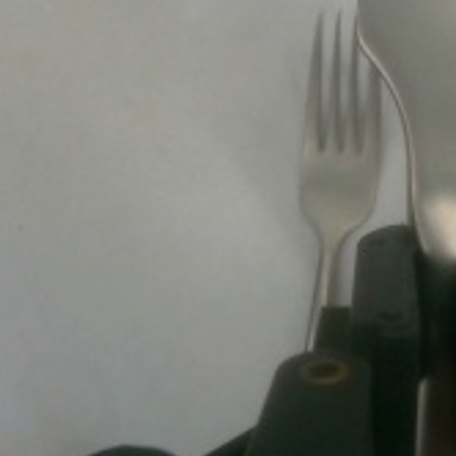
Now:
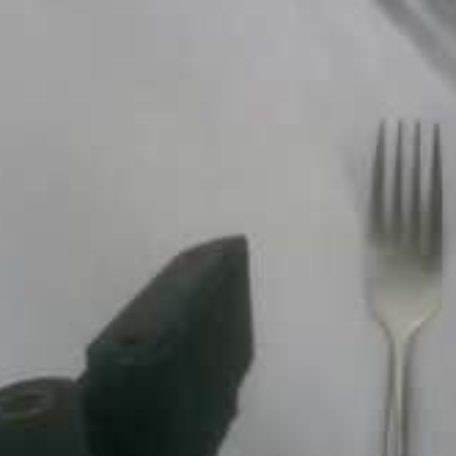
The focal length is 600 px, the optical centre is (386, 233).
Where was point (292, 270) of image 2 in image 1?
[226, 169]
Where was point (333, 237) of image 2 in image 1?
[270, 138]
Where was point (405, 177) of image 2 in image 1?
[348, 82]
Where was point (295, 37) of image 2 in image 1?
out of view
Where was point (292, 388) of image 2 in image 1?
[217, 286]
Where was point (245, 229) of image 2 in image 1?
[181, 125]
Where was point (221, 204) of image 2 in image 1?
[157, 99]
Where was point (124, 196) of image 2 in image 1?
[59, 86]
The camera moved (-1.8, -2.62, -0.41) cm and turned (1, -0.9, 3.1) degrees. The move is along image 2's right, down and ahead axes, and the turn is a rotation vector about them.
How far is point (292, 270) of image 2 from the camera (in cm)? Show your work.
Match in image 1: (226, 169)
Lens distortion: small
Corrected for the turn = (226, 169) rotated by (-1, 0.9, -3.1) degrees = (233, 188)
Disparity in y = 188 - 270 = -82 px
Pixels from centre = 188 - 233 = -45 px
Depth = (focal length * move down - pixels from centre * move ahead) / disparity = (600 * (-2.62) - (-45) * (-0.41)) / (-82) = (-1572 - 18.45) / (-82) = -1590.45 / (-82) = 19.4 cm
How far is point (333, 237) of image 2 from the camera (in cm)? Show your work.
Match in image 1: (270, 138)
Lens distortion: small
Corrected for the turn = (270, 138) rotated by (-1, 0.9, -3.1) degrees = (275, 155)
Disparity in y = 155 - 237 = -82 px
Pixels from centre = 155 - 233 = -78 px
Depth = (focal length * move down - pixels from centre * move ahead) / disparity = (600 * (-2.62) - (-78) * (-0.41)) / (-82) = (-1572 - 31.98) / (-82) = -1603.98 / (-82) = 19.6 cm
